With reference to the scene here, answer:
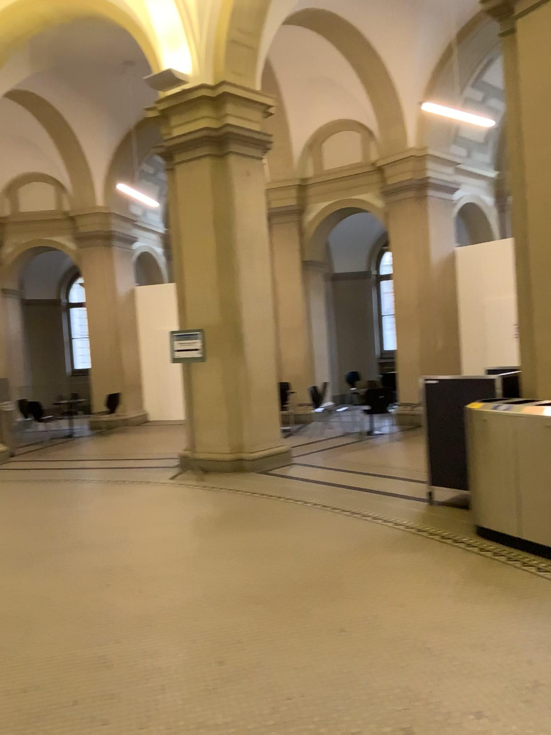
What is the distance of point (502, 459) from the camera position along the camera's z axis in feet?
14.0

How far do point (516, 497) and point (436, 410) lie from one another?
99 centimetres

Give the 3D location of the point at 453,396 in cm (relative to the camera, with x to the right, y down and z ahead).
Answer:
(140, 24, 486)

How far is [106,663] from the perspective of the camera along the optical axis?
122 inches

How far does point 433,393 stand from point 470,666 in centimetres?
245

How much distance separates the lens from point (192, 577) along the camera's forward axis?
4.14 metres

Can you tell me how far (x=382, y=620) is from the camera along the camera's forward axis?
334cm

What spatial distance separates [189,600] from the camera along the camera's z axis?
148 inches

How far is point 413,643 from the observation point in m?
3.08

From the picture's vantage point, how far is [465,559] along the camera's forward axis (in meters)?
4.14

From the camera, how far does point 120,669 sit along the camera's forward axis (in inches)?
119

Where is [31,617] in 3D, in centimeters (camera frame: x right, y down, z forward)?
(-148, 152, 369)

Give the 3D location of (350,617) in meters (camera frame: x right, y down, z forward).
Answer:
(0.41, 1.40, 3.40)

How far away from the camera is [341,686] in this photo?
9.02ft
